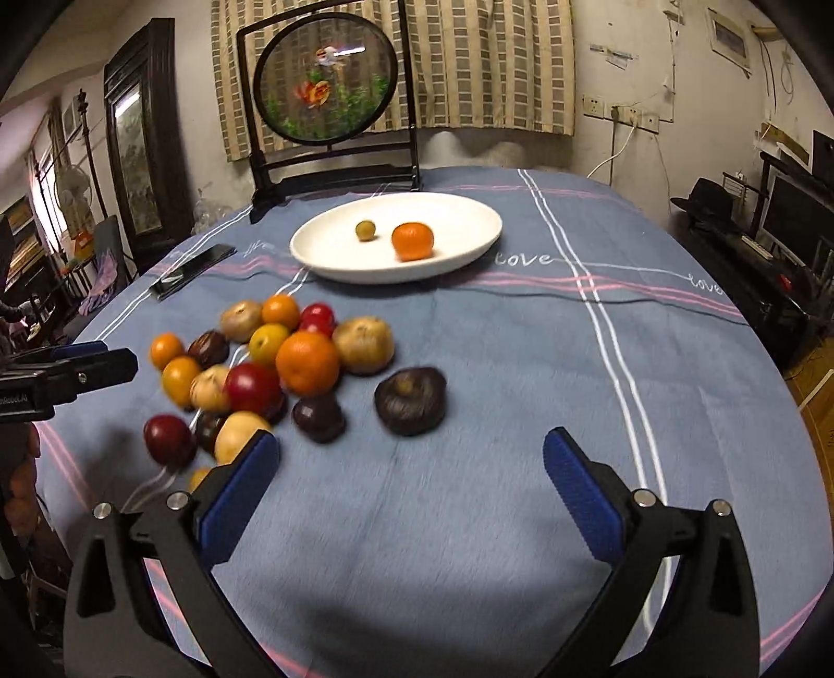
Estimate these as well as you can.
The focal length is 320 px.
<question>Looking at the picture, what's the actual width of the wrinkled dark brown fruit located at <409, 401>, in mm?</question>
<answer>42 mm</answer>
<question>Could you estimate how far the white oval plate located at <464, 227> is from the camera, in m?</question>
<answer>0.396 m</answer>
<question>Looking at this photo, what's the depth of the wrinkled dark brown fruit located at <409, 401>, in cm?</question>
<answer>18.1 cm</answer>
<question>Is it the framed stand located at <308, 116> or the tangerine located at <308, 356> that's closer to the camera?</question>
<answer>The tangerine</answer>
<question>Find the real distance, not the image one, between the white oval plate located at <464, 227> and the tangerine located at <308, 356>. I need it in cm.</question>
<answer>28.8 cm</answer>
